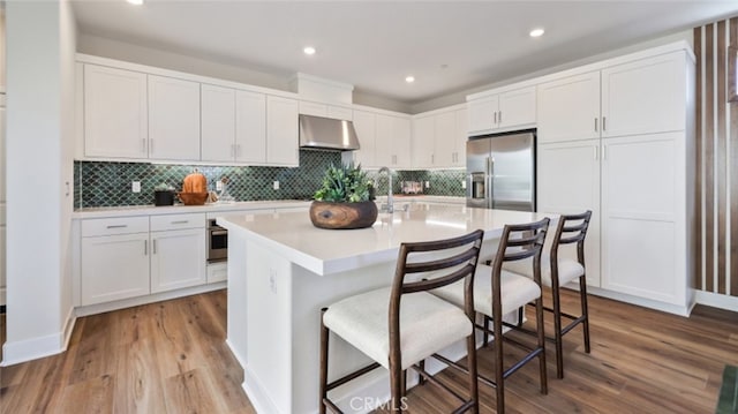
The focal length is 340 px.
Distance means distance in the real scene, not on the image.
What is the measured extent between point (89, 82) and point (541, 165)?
4532 mm

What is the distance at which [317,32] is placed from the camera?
3.25 meters

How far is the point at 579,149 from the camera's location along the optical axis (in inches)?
135

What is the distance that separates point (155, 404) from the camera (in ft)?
5.64

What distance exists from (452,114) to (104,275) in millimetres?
4586

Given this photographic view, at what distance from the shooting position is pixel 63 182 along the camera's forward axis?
2383 mm

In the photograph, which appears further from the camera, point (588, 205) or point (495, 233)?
point (588, 205)

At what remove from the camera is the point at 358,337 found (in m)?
1.24

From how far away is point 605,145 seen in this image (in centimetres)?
324

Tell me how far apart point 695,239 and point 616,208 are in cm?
81

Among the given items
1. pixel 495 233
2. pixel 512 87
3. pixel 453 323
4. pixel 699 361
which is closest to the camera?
pixel 453 323

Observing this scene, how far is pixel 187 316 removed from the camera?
287cm

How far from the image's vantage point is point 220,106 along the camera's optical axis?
12.4 ft

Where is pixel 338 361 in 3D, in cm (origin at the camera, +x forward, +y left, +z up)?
(156, 14, -72)

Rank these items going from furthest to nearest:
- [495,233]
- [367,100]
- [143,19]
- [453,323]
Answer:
[367,100] > [143,19] > [495,233] > [453,323]

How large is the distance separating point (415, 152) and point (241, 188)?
2.87m

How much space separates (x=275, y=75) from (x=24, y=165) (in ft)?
9.55

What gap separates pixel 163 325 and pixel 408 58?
3.61 metres

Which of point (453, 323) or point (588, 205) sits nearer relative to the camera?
point (453, 323)

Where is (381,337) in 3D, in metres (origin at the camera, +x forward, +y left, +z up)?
(1.18, -0.04, -0.46)

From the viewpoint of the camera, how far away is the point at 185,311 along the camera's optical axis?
9.77 ft

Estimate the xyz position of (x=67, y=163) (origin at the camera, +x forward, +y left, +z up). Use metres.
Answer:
(2.55, 2.28, 0.33)
